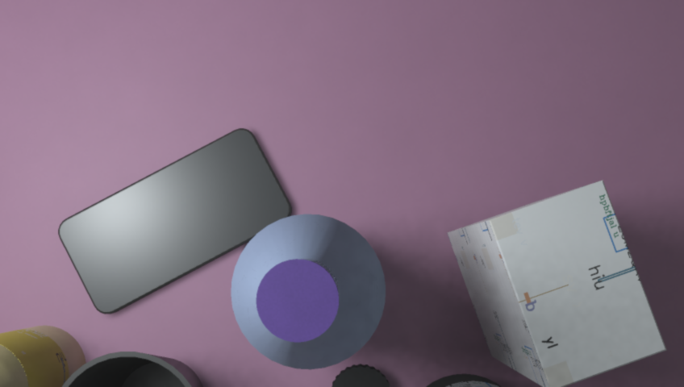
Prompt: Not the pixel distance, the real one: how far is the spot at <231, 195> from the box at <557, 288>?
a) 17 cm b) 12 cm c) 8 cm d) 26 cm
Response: d)

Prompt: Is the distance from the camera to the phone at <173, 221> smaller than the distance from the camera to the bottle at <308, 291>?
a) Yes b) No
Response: b)

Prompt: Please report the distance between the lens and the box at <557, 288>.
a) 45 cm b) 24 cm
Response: a)

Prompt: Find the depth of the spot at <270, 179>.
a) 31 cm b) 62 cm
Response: b)

